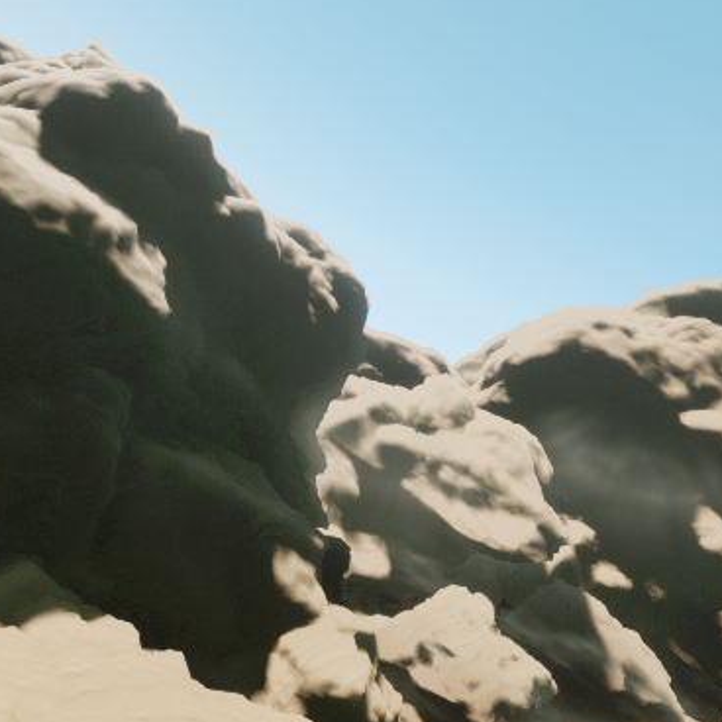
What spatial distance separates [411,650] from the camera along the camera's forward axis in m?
52.5

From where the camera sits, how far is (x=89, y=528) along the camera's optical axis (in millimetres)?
34931

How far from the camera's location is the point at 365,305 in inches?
2635

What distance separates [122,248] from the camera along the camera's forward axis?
135 feet

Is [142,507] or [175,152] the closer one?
[142,507]

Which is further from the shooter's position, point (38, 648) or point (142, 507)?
point (142, 507)

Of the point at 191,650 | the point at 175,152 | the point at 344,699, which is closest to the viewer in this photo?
the point at 344,699

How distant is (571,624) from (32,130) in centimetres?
6893

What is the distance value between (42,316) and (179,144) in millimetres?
24149

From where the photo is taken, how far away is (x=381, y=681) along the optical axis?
38359 mm

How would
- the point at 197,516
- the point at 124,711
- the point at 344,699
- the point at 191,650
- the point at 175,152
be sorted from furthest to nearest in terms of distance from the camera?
the point at 175,152, the point at 197,516, the point at 191,650, the point at 344,699, the point at 124,711

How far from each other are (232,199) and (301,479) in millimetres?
24213

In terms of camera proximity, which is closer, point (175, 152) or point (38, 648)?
point (38, 648)

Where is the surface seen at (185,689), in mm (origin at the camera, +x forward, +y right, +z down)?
(26044, -7370, 14030)

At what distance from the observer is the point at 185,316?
47.4 metres

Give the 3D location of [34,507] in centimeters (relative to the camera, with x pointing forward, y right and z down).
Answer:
(3280, -1587, 753)

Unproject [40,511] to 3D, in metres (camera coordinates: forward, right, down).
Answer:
(33.06, -15.75, 7.79)

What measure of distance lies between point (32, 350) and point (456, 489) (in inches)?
2071

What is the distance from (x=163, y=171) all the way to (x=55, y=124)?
29.1 feet

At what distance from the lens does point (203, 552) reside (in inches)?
1553

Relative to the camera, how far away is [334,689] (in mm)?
33247

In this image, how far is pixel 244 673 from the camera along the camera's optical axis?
34882 millimetres

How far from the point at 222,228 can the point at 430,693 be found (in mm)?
42071
